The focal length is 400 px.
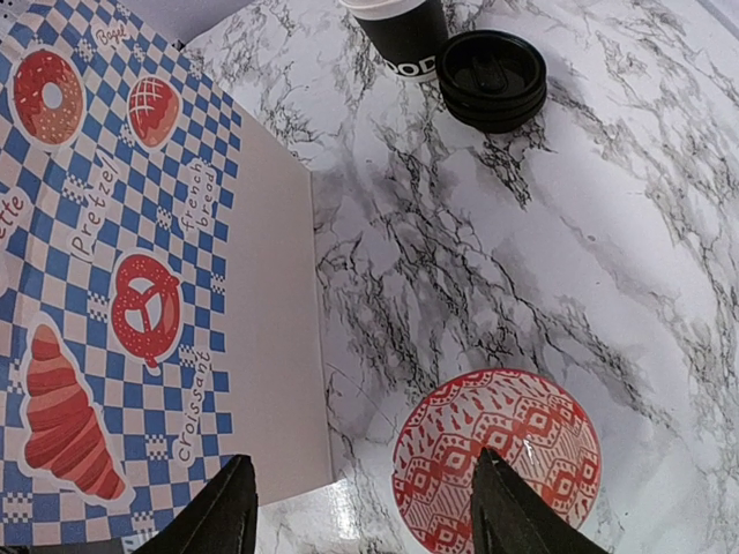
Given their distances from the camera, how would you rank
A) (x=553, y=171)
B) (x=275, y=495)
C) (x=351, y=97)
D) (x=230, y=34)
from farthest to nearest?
(x=230, y=34) → (x=351, y=97) → (x=553, y=171) → (x=275, y=495)

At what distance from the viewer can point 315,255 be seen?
340 mm

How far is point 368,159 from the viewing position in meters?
0.349

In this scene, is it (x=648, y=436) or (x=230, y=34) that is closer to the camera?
(x=648, y=436)

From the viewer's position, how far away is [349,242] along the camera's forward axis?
1.086 feet

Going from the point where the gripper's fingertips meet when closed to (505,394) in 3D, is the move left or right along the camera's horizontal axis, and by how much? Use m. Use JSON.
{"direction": "right", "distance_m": 0.087}

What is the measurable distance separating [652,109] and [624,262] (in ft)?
0.484

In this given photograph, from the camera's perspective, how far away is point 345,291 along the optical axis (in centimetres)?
31.9

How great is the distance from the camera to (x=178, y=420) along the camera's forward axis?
17.0cm

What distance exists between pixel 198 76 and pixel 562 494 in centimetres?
35.6

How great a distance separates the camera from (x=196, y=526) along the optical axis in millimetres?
60

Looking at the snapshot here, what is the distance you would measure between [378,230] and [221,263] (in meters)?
0.139

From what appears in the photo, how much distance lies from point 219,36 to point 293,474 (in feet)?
2.108

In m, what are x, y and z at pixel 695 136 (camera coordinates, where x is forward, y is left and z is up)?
(0.234, -0.278, 0.114)

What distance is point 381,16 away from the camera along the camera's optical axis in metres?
0.269

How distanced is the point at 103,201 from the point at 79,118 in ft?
0.137

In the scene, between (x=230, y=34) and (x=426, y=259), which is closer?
(x=426, y=259)

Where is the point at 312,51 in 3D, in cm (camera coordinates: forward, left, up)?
(43.5, 5.9, 27.4)

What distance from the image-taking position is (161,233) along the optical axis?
189 mm

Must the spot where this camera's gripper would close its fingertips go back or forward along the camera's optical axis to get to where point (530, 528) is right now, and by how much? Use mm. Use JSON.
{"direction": "back", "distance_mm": 35}

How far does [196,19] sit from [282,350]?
672 mm

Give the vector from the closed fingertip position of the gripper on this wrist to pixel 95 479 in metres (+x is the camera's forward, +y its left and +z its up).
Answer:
(0.024, 0.105, -0.028)

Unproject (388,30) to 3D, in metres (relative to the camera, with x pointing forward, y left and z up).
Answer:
(0.284, -0.023, 0.200)

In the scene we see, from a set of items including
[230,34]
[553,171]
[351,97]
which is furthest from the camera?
[230,34]

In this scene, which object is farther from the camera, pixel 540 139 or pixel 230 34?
pixel 230 34

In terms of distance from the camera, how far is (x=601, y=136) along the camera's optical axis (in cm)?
26.9

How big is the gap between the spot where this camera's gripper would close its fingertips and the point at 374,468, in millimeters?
195
